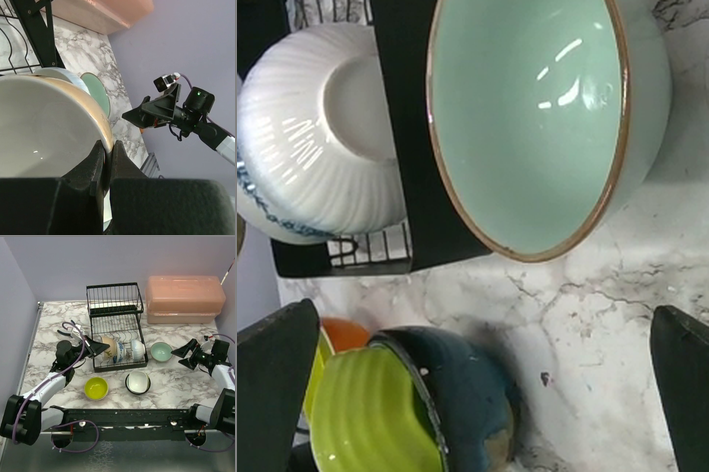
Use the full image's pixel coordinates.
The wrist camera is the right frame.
I need to center on the small orange bowl at (341, 333). Shift left or right? Use a full sentence.
Relative to my fingers, the small orange bowl at (341, 333) is on my left.
If we only count the gripper's forward direction, how far is the small orange bowl at (341, 333) from the fingertips? Use a full sentence.
Along the tool axis, the small orange bowl at (341, 333) sits beyond the tool tip by 18.1 centimetres.
